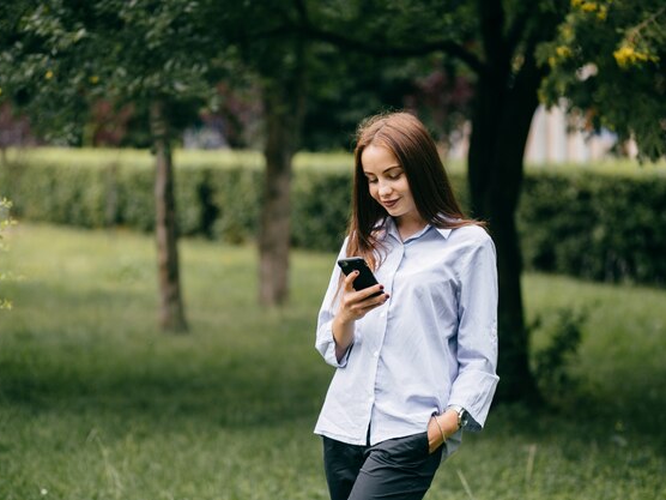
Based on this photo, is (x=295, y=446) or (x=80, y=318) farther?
(x=80, y=318)

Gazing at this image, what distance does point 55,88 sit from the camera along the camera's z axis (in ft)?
21.5

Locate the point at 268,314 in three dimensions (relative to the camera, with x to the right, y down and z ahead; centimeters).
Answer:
(-77, 77, 1305)

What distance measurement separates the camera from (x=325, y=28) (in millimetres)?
9250

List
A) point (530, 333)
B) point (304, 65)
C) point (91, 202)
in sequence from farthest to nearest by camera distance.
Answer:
point (91, 202) → point (304, 65) → point (530, 333)

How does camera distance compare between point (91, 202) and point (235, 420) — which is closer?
point (235, 420)

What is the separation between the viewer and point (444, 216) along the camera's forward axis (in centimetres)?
341

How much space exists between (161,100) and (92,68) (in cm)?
108

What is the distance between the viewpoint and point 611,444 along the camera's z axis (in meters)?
7.24

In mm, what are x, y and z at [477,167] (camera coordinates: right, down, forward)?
(1086, -622, 8218)

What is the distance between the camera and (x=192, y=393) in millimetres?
8767

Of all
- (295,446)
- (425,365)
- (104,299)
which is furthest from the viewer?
(104,299)

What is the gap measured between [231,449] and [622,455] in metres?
2.46

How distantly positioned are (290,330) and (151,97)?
5.35 metres

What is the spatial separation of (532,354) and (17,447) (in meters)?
4.59

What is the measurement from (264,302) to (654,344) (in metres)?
4.84

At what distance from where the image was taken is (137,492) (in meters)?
5.77

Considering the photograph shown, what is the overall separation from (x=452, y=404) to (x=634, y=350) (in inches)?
315

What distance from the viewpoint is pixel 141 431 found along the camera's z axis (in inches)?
285

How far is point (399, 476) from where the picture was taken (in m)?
3.25

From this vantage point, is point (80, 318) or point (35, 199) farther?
point (35, 199)

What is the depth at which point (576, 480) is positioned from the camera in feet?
20.6

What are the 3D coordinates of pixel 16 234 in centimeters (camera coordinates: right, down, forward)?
(-636, -31, 2181)
